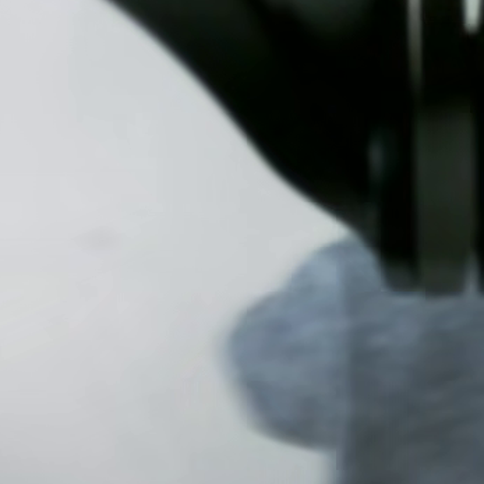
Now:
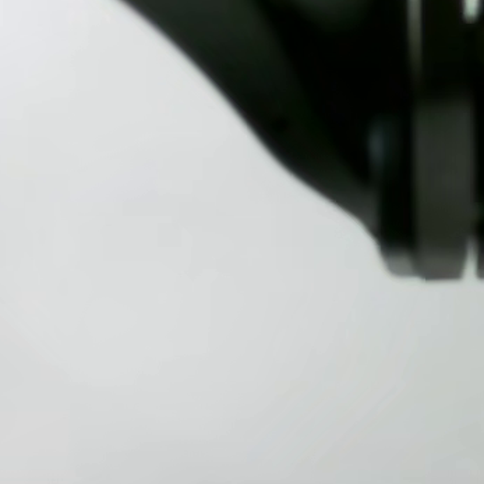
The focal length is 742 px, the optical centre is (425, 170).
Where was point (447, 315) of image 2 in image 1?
[183, 369]
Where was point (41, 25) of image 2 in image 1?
out of view
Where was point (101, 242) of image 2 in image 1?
out of view
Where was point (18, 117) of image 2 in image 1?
out of view
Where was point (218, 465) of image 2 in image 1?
out of view
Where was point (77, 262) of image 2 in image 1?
out of view
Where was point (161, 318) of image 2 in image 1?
out of view
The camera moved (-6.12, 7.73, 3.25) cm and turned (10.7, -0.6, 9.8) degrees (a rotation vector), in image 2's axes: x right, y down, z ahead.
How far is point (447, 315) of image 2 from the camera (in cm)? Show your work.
Match in image 1: (183, 369)
Lens distortion: small
With the camera's turn undone = (183, 369) rotated by (-10.7, 0.6, -9.8) degrees = (226, 568)
Disparity in y = 568 - 315 = 253 px
Pixels from centre = 568 - 170 = 398 px
Depth = (focal length × move down - pixels from centre × move ahead) / disparity = (742 × 7.73 - 398 × 3.25) / 253 = (5735.66 - 1293.5) / 253 = 4442.16 / 253 = 17.6 cm
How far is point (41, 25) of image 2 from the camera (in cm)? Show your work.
Match in image 1: out of view, so can't triangulate
Depth ≈ 17.6 cm
